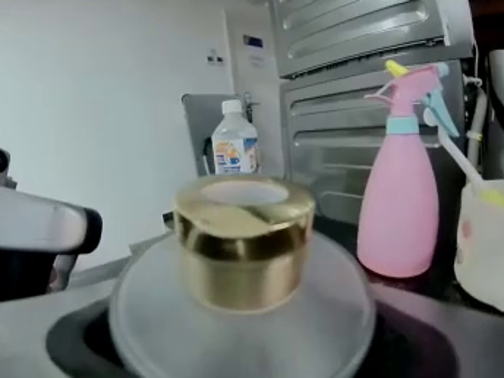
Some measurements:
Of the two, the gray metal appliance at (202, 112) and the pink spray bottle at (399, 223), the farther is the gray metal appliance.
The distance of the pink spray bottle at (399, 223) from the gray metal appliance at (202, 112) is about 190.0cm.
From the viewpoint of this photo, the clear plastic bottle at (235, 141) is 32.2cm away.
